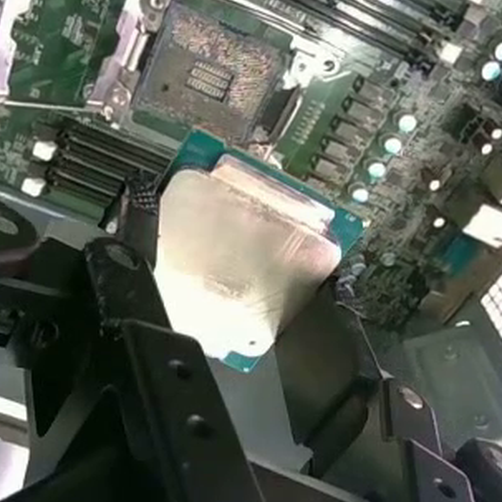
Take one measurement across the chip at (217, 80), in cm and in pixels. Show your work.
True span ≈ 5.6 cm
Edge pixels: (152, 55), (266, 100)
Span in the image = √((266 − 152)² + (100 − 55)²) = 123 px
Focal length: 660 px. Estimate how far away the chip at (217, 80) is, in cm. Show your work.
Distance = focal length × true span ÷ span in the image = 660 × 5.6 ÷ 123 = 30.0 cm
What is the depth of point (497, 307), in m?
0.314
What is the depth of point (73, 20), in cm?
28.9
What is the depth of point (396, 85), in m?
0.301
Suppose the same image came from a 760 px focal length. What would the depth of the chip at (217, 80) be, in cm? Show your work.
Distance = focal length × true span ÷ span in the image = 760 × 5.6 ÷ 123 = 34.6 cm
